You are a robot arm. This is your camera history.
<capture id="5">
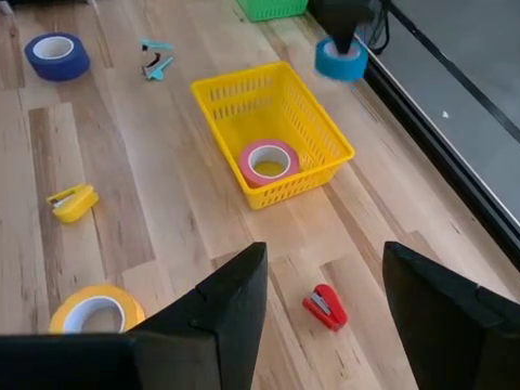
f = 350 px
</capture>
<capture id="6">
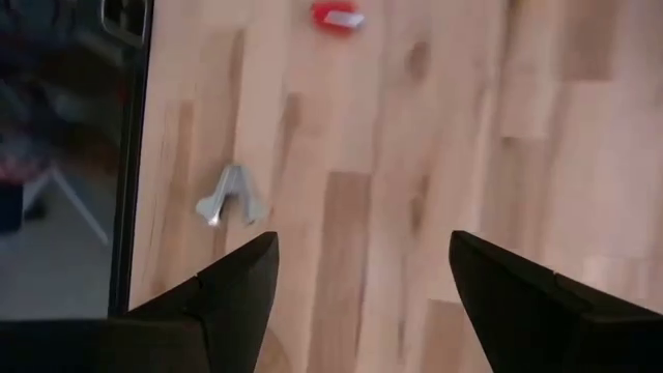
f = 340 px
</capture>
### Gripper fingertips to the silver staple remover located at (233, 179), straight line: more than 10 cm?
Yes.

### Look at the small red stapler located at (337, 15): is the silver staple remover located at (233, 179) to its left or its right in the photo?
Left.

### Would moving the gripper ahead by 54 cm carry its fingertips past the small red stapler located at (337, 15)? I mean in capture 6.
Yes.

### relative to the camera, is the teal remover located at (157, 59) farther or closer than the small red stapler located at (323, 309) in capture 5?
Farther.

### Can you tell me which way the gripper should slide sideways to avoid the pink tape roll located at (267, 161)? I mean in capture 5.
Right.

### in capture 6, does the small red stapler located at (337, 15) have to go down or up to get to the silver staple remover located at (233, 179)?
Down.

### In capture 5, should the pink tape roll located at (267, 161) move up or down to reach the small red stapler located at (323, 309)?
Down.

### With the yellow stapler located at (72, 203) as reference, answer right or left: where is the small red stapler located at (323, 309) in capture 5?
Right.

